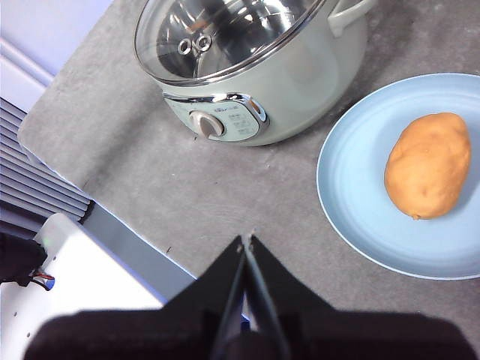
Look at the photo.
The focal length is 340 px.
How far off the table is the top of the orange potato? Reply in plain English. Its top is 6.0 cm up.
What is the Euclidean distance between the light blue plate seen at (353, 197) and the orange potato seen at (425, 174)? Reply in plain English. Around 8.1 cm.
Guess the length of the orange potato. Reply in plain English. It's 9.2 cm long.
